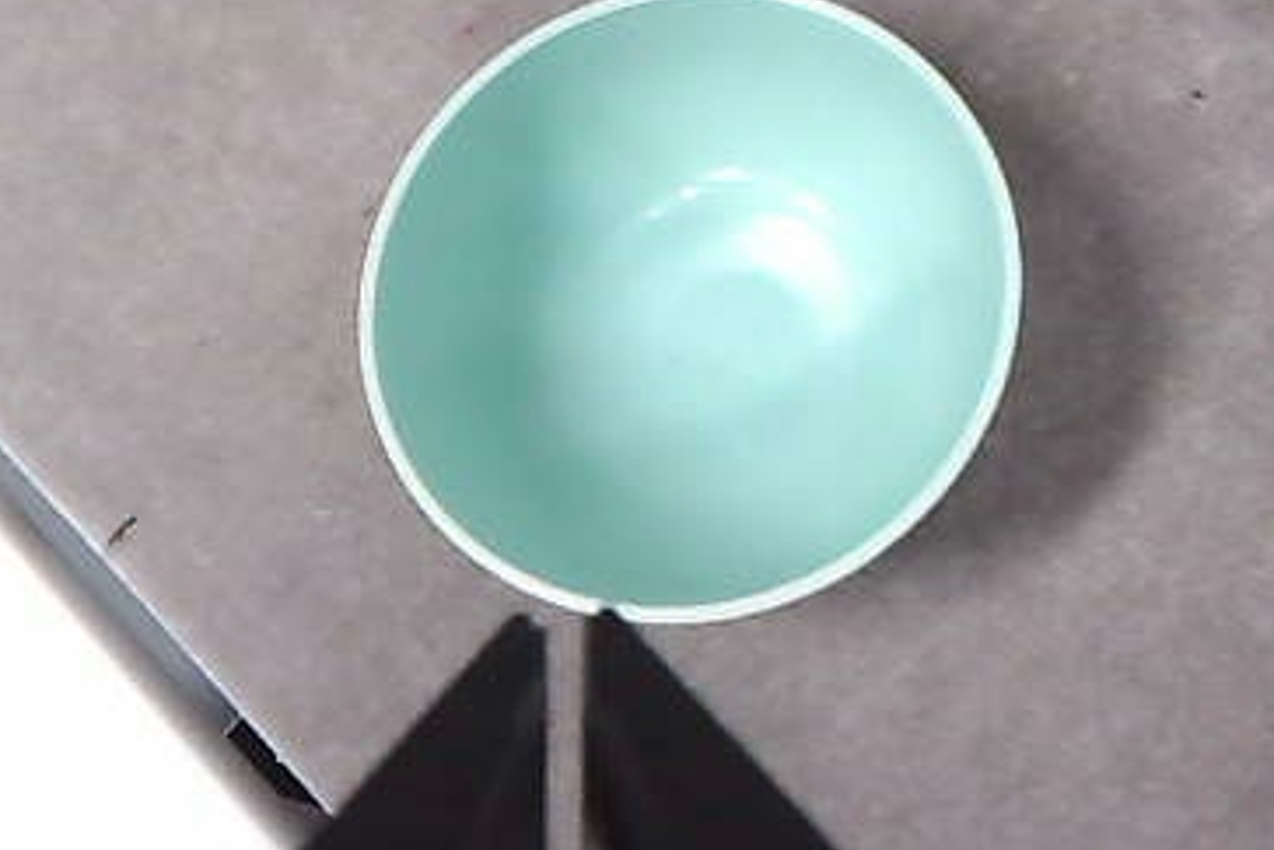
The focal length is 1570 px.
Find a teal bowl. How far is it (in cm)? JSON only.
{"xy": [687, 306], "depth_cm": 33.5}
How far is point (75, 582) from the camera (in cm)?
36.1
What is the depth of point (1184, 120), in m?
0.320
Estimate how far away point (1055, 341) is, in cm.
31.5
